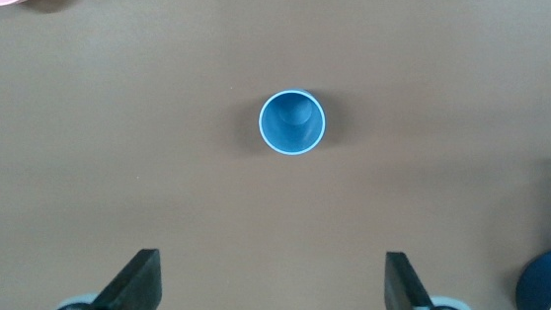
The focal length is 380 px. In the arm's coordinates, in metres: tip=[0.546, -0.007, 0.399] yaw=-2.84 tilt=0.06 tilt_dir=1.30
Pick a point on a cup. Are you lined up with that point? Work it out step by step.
Cup: at (291, 116)
Going straight down, the gripper lands at: (300, 118)
Gap right in the image ≈ -0.012 m
Gap up in the image ≈ 0.004 m
Image right, in the arm's axes = (cos(yaw), sin(yaw)) = (cos(-2.84), sin(-2.84)) = (-0.955, -0.297)
Image up, in the arm's axes = (-sin(yaw), cos(yaw)) = (0.297, -0.955)
Move = gap right * image right + gap up * image up = -0.012 * (-0.955, -0.297) + 0.004 * (0.297, -0.955) = (0.013, 0.000) m
Target = tip + move = (0.546, -0.007) + (0.013, 0.000) = (0.559, -0.007) m
Length of the move = sqrt(0.013^2 + 0.000^2) = 0.013 m
Lined up (within 0.02 m)? 0.013 < 0.02, so yes
